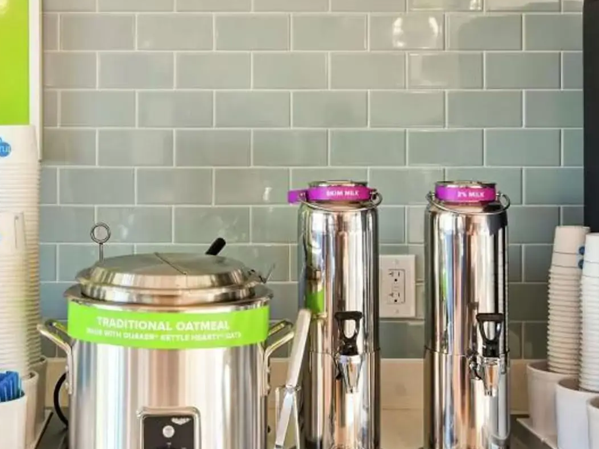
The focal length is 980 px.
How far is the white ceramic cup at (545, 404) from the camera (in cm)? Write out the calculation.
Opposite edges: (546, 362), (530, 426)
Physical size ≈ 11.7 cm
Apparent size = √((546 − 530)² + (426 − 362)²) = 66 px
Depth = focal length × physical size / apparent size = 980 × 11.7 / 66 = 173.7 cm
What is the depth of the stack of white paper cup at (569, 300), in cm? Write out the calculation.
Opposite edges: (569, 224), (561, 374)
Physical size ≈ 26.5 cm
Apparent size = √((569 − 561)² + (374 − 224)²) = 150 px
Depth = focal length × physical size / apparent size = 980 × 26.5 / 150 = 173.1 cm
